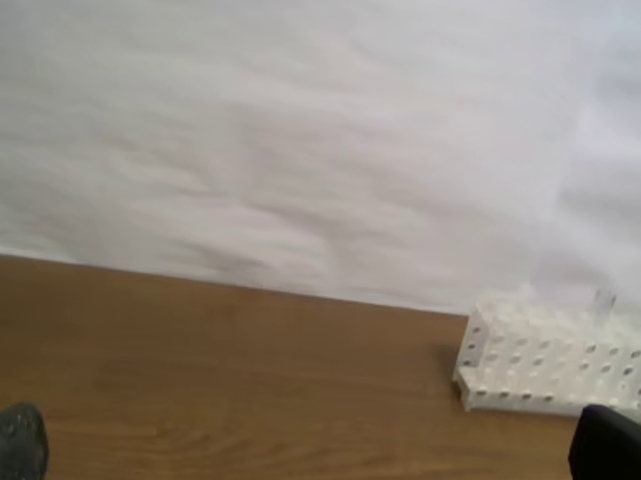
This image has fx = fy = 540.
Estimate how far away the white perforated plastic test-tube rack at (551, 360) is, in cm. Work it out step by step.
Actual size ≈ 9.8 cm
Edge pixels: (562, 414), (568, 311)
Apparent size = √((568 − 562)² + (414 − 311)²) = 103 px
Distance = focal length × actual size / apparent size = 540 × 9.8 / 103 = 51.4 cm
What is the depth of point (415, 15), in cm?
54.5
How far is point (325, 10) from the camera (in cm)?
54.4
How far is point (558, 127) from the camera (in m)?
0.59
